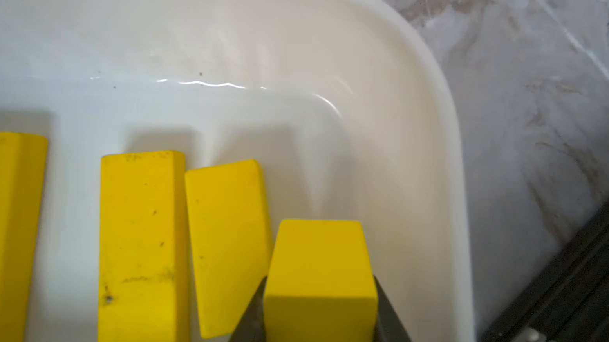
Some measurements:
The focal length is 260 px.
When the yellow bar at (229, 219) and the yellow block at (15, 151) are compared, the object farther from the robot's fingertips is the yellow block.
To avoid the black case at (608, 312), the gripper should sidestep left.
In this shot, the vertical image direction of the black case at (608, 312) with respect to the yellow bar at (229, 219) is down.
